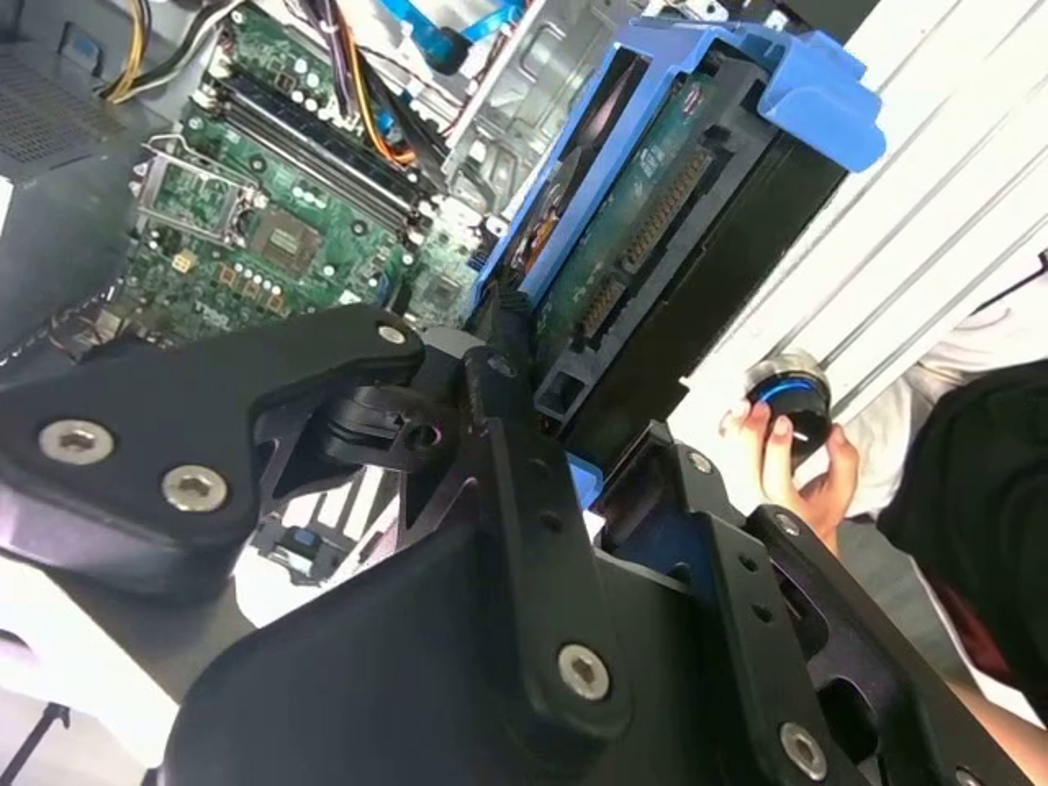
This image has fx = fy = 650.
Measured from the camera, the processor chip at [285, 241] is 17.7 in away.
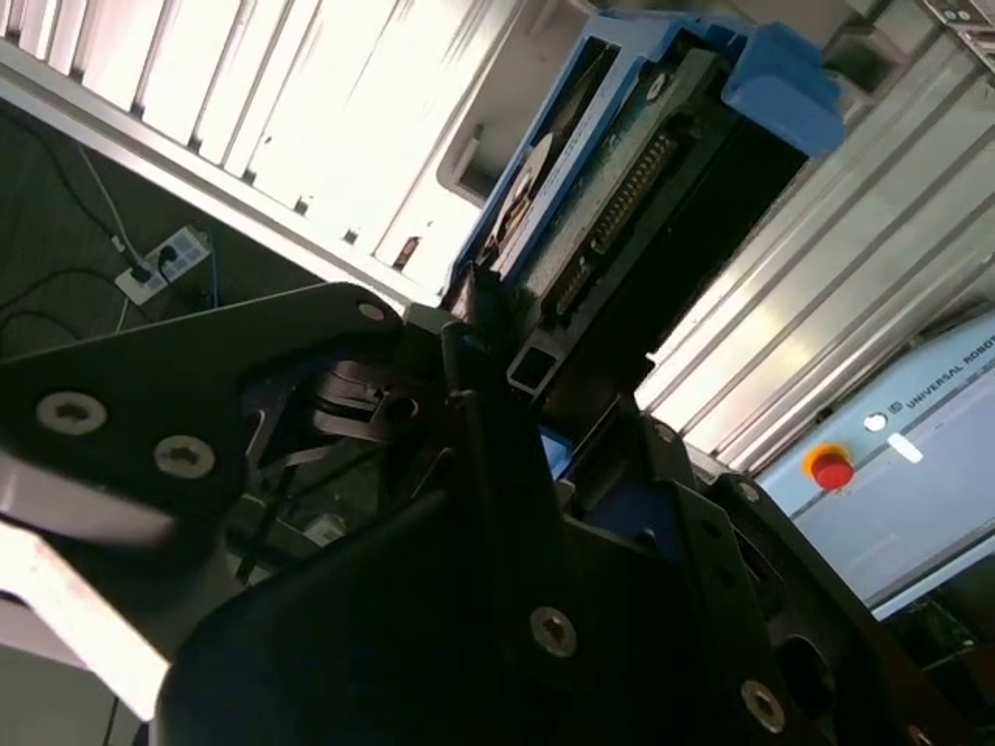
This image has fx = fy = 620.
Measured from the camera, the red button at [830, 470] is 19.1 in away.
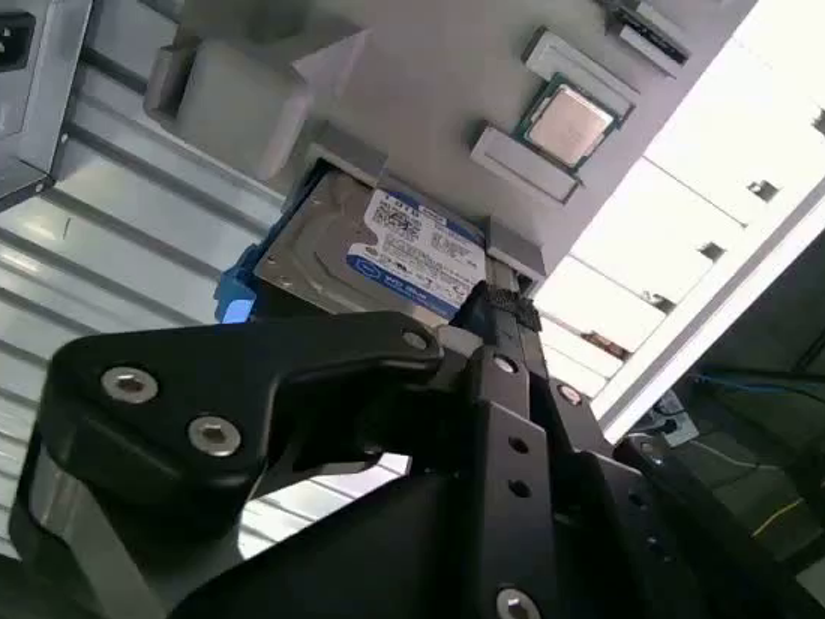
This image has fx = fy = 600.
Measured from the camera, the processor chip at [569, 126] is 11.1 in away.
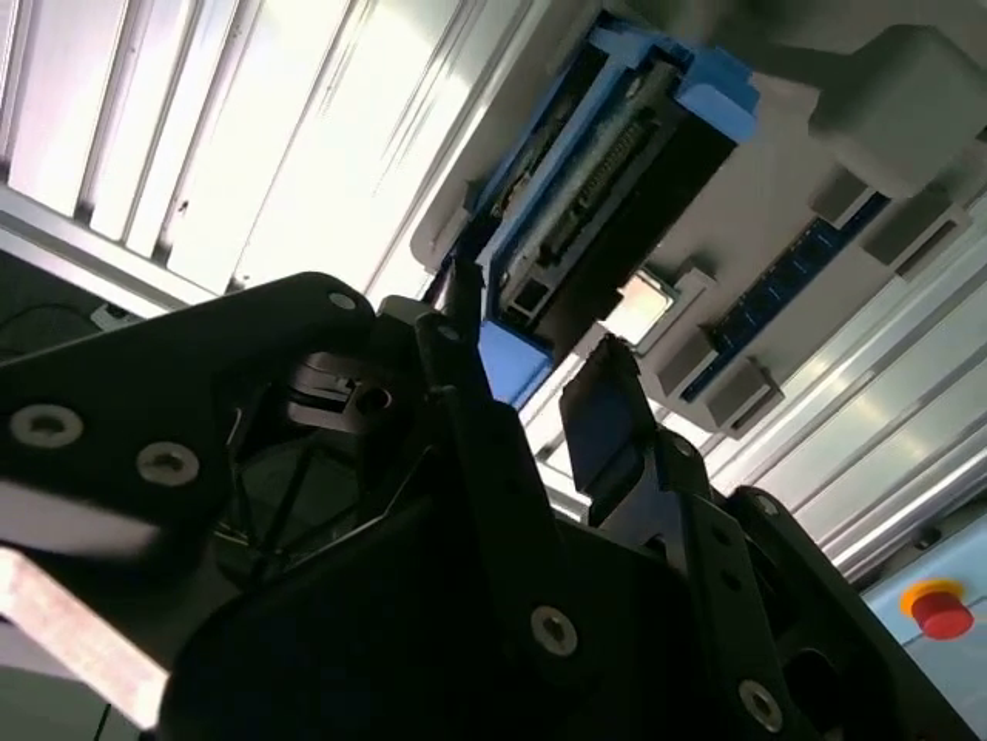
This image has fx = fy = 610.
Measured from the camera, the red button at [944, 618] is 14.3 in away.
